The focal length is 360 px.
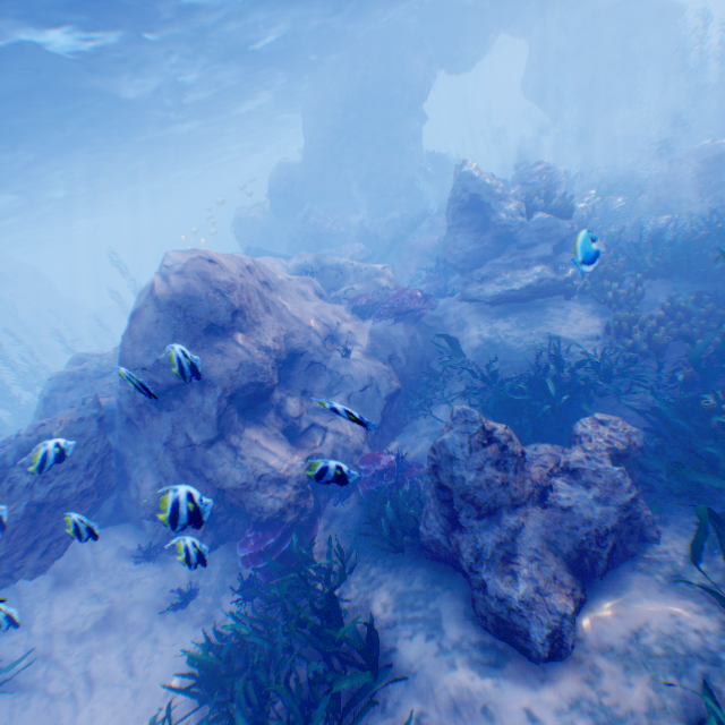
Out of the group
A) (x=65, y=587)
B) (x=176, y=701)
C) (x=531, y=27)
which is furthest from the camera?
(x=531, y=27)

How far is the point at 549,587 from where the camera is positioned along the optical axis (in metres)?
4.52

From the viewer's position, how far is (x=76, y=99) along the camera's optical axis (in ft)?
51.9

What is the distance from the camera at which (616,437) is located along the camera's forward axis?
5734 millimetres

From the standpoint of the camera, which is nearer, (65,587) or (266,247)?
(65,587)

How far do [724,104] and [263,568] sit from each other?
37308 mm

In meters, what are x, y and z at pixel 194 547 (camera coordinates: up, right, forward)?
(-2.19, -1.99, 4.29)

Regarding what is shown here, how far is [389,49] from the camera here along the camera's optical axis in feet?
78.2

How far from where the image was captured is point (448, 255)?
13.7 m

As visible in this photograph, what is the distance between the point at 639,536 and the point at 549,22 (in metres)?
35.9

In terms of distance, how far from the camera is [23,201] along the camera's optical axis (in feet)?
88.0

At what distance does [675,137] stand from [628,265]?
19541 mm

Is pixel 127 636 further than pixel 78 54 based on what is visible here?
No

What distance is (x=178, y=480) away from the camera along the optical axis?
7.51 meters

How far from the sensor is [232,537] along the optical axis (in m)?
8.41

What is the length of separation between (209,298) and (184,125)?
2475cm

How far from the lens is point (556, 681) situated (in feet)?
13.0

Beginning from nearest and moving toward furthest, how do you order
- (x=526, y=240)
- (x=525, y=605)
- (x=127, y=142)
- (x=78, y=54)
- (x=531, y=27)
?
(x=525, y=605), (x=526, y=240), (x=78, y=54), (x=127, y=142), (x=531, y=27)

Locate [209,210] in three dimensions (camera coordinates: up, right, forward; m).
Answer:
(11.75, -11.84, 27.95)

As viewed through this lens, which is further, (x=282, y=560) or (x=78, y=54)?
(x=78, y=54)

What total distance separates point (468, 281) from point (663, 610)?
9859 millimetres

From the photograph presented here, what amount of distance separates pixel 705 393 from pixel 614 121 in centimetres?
2803

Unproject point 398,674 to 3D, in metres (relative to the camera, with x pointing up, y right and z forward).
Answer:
(-3.95, 0.45, 4.59)
